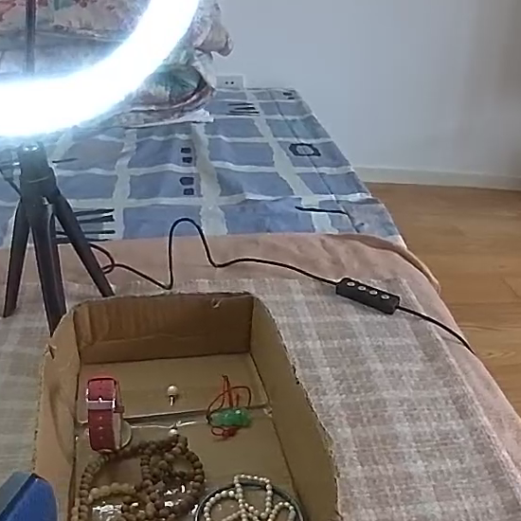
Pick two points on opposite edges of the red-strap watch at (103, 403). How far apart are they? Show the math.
Actual size ≈ 5.1 cm
Endpoints: (101, 376), (107, 450)
Size in pixels = sqrt((107 - 101)^2 + (450 - 376)^2) = 74 px
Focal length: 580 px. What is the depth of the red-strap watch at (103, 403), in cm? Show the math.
Distance from the camera = focal length * actual size / size in pixels = 580 * 5.1 / 74 = 40.0 cm
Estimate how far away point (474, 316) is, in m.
1.245
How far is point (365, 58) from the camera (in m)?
1.689
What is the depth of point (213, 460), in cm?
41.1
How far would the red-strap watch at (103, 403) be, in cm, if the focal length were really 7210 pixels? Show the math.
Distance from the camera = focal length * actual size / size in pixels = 7210 * 5.1 / 74 = 496.9 cm
